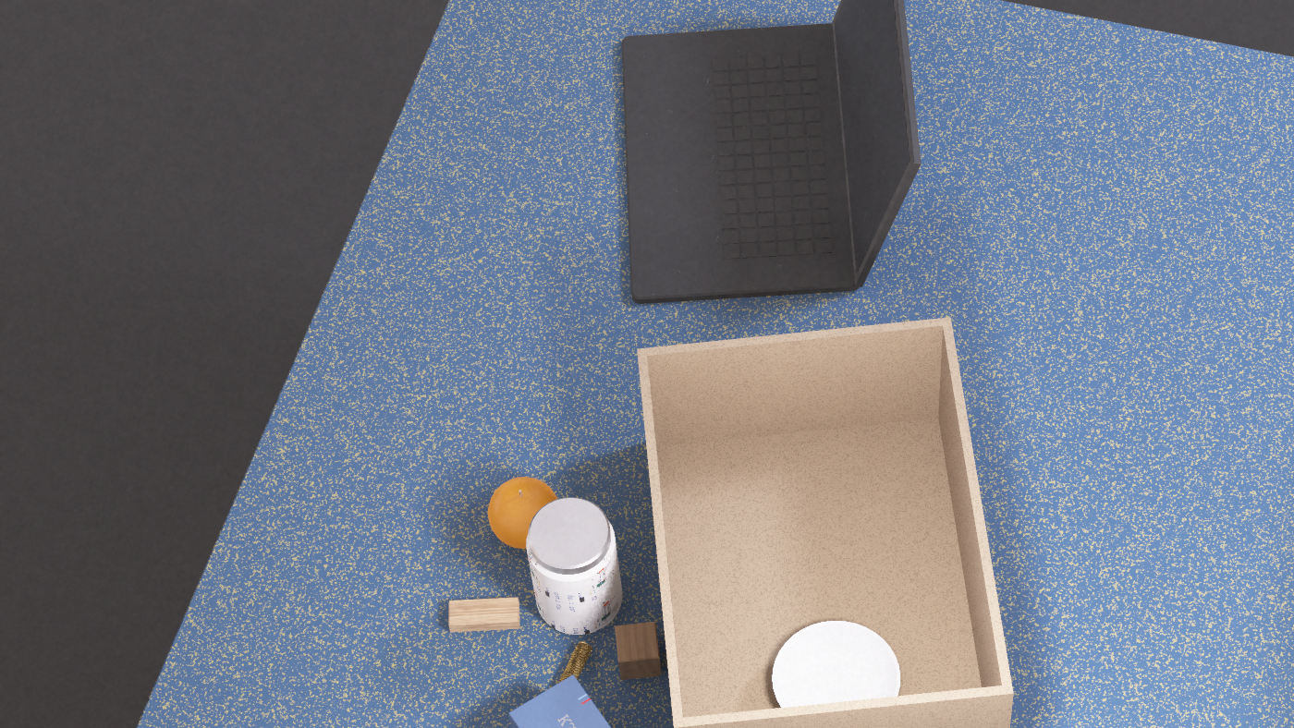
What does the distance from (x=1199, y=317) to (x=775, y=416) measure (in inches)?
17.78

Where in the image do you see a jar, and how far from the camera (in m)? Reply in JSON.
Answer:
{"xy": [574, 565], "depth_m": 2.753}

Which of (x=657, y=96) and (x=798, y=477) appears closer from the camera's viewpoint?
(x=798, y=477)

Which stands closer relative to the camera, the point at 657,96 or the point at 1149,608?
the point at 1149,608

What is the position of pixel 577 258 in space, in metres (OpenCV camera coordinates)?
(-0.073, -0.110, 3.102)

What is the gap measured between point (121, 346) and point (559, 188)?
1113 mm

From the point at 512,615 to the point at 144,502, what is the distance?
1190 mm

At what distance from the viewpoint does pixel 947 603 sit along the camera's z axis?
2.85 metres

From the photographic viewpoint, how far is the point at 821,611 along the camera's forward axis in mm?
2858

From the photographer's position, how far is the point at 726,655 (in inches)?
111.74

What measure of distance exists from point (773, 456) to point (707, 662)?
236 millimetres

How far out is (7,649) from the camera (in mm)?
3815

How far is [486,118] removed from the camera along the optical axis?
3208 mm

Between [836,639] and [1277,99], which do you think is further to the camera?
[1277,99]

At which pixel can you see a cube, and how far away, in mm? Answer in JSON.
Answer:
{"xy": [638, 650], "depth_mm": 2806}

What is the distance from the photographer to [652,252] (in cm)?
308.6

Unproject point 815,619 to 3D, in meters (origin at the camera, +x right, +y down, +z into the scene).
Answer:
(0.162, 0.245, 2.854)

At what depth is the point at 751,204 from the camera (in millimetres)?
3110

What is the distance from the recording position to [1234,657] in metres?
2.81
